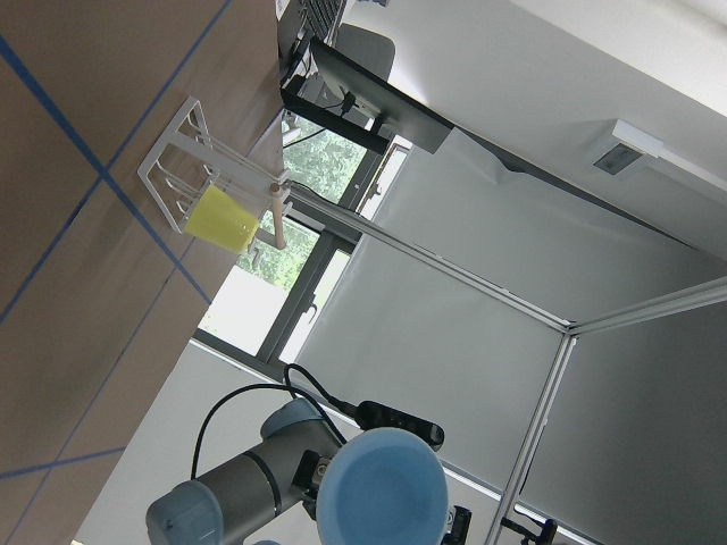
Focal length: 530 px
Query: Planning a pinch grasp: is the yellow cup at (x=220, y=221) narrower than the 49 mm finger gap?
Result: no
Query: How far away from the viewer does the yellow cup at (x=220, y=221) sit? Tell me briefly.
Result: 700 mm or so.
